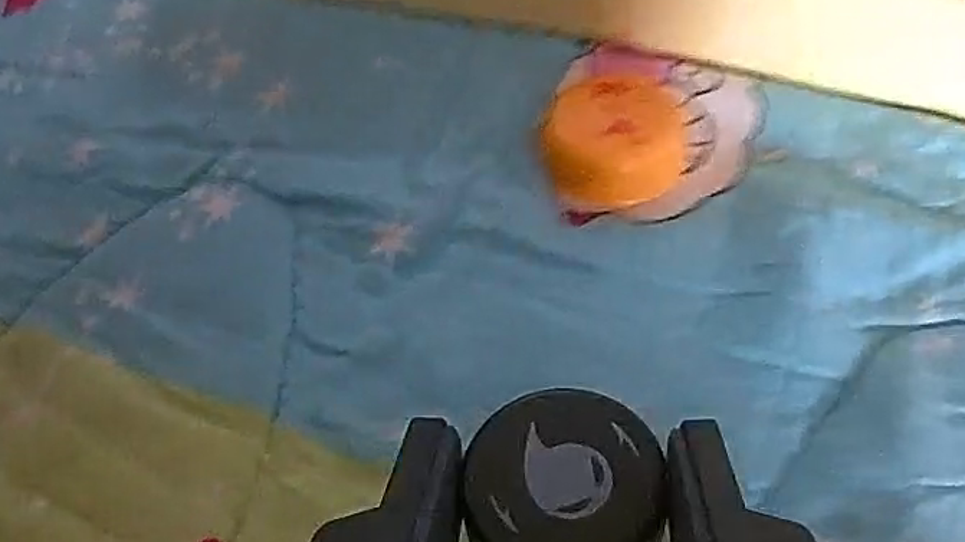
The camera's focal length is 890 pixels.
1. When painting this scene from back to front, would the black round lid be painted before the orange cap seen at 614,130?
no
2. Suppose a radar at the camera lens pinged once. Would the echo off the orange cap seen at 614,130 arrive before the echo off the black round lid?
no
